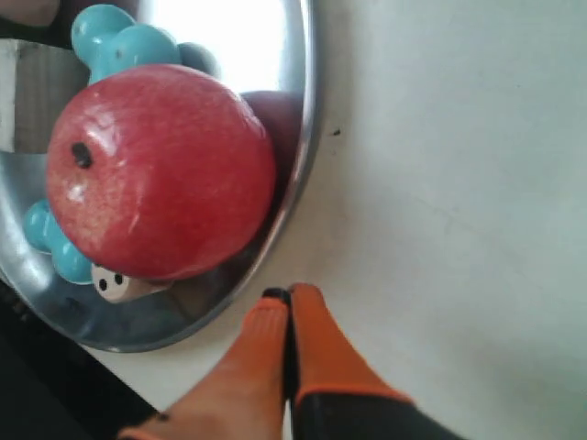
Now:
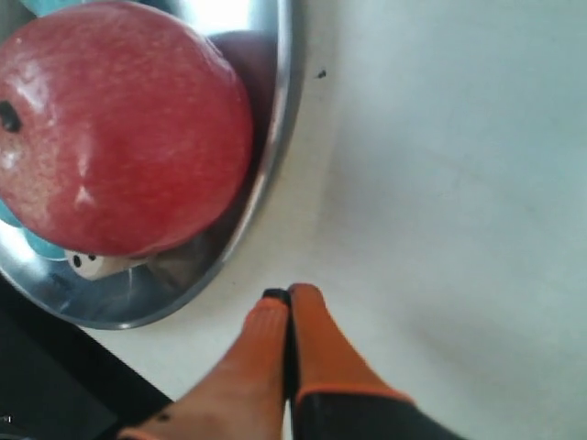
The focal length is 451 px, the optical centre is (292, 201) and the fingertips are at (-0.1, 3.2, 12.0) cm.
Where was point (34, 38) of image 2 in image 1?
[110, 93]
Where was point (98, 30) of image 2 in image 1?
[163, 91]
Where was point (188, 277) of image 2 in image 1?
[202, 306]
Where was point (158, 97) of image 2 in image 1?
[207, 147]
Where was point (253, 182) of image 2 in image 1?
[273, 220]
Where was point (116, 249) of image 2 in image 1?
[154, 272]
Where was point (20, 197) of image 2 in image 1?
[81, 223]
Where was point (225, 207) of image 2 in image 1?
[247, 241]
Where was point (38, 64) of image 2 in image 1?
[113, 115]
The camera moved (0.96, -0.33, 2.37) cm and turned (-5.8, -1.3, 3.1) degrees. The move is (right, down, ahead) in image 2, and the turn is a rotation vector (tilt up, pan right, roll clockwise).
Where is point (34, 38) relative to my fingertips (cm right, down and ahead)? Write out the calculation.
In image 1: (110, 93)
Lens distortion: small
With the camera's turn undone = (110, 93) rotated by (5.8, 1.3, -3.1) degrees = (110, 55)
Shift in x = 110 − 34 = 76 px
Pixels from centre = 110 − 292 = -182 px
Depth = (focal length × move right − pixels from centre × move ahead) / shift = (451 × 0.96 − (-182) × 2.37) / 76 = (432.96 − (-431.34)) / 76 = 864.3 / 76 = 11.4 cm
Right of the camera = (x − centre x) × depth / focal length = (34 − 292) × 11.4 / 451 = -6.5 cm
Down from the camera = (y − centre y) × depth / focal length = (38 − 201) × 11.4 / 451 = -4.1 cm
Offset = (right, down, depth) − fingertips = (-6.5, -4.1, 11.4) − (-0.1, 3.2, 12.0) = (-6.4, -7.3, -0.6) cm
Would the fingertips close on that exact spot? no
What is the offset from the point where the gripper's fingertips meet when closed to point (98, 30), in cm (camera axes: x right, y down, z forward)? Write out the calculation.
In image 1: (163, 91)
Lens distortion: small
With the camera's turn undone = (163, 91) rotated by (5.8, 1.3, -3.1) degrees = (163, 49)
Shift in x = 163 − 98 = 65 px
Pixels from centre = 163 − 292 = -129 px
Depth = (focal length × move right − pixels from centre × move ahead) / shift = (451 × 0.96 − (-129) × 2.37) / 65 = (432.96 − (-305.73)) / 65 = 738.69 / 65 = 11.4 cm
Right of the camera = (x − centre x) × depth / focal length = (98 − 292) × 11.4 / 451 = -4.9 cm
Down from the camera = (y − centre y) × depth / focal length = (30 − 201) × 11.4 / 451 = -4.3 cm
Offset = (right, down, depth) − fingertips = (-4.9, -4.3, 11.4) − (-0.1, 3.2, 12.0) = (-4.8, -7.5, -0.6) cm
Would the fingertips close on that exact spot? no
